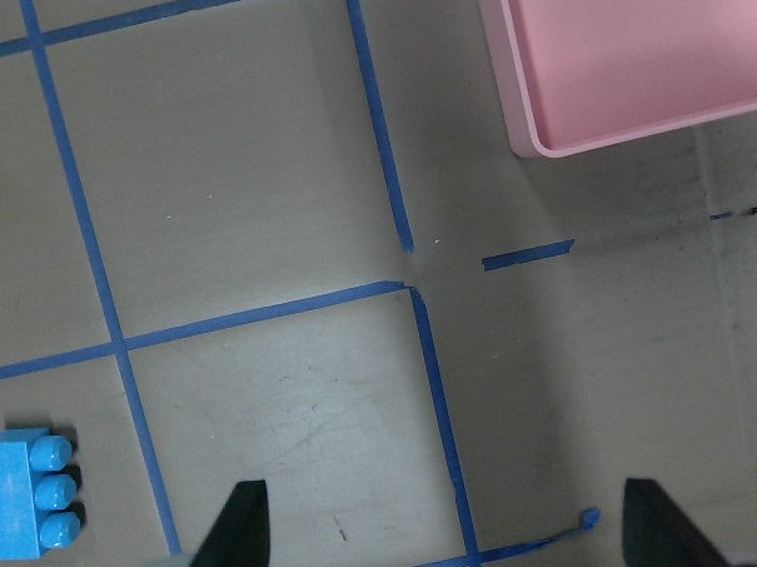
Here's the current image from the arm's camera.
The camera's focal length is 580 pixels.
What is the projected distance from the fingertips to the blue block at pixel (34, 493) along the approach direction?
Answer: 27.8 centimetres
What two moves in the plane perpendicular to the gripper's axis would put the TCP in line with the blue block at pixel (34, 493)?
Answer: Left 30.2 centimetres, down 14.2 centimetres
